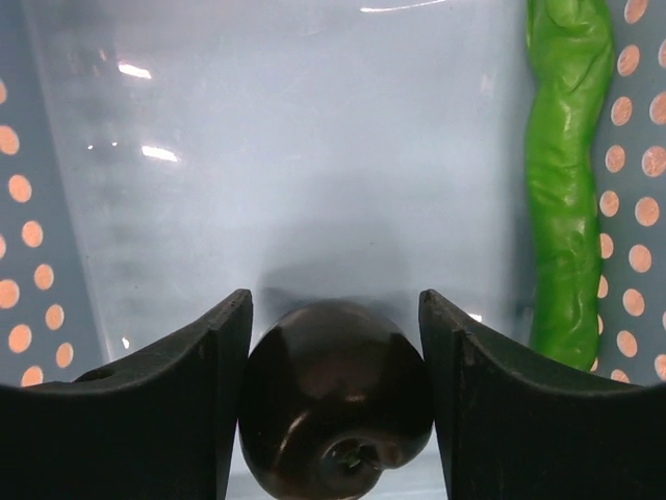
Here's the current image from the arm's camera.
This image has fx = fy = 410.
The vector from the long green cucumber near (567, 177) to the dark round fruit near (333, 406) has a length of 10.5 centimetres.
Seen from the camera, of the long green cucumber near (567, 177) and the point at (482, 235) the further one is the point at (482, 235).
The point at (387, 365) and the point at (244, 86) are 10.7 centimetres apart.
The distance between the lens and the dark round fruit near (333, 406) is 11.6 centimetres.
The camera sees the point at (311, 346) at a depth of 13.1 centimetres.
Looking through the camera, the point at (387, 365) is about 13.0 centimetres away.
